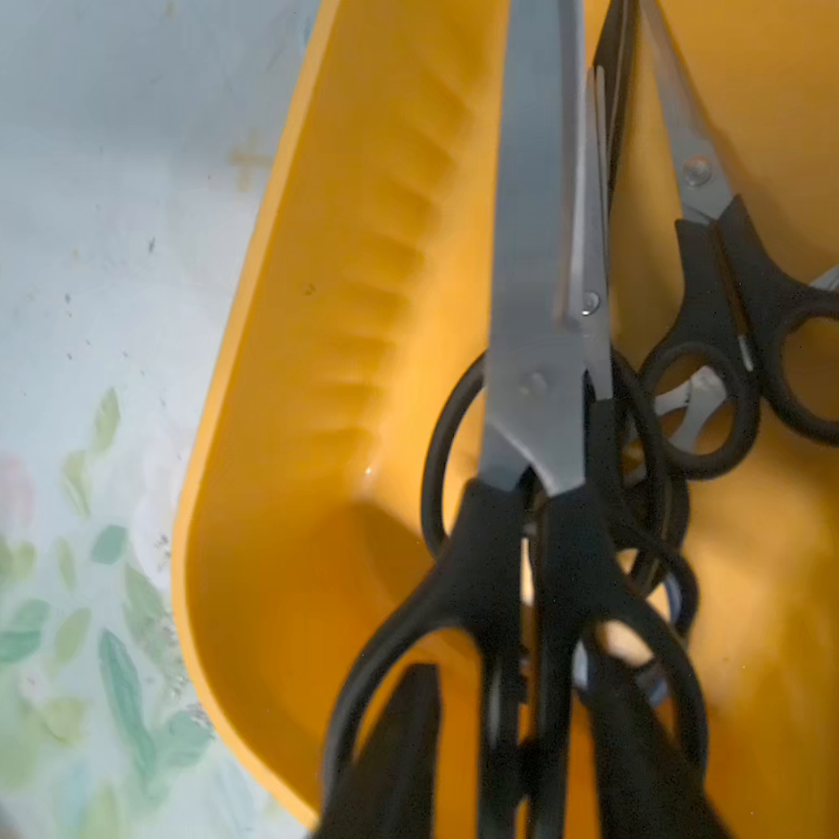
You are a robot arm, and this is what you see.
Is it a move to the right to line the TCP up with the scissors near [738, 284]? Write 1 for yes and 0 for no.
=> 1
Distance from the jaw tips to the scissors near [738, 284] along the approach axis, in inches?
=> Still 3.3 in.
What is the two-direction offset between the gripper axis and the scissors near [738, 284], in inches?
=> Move the gripper 2.6 in to the right and 1.5 in up.
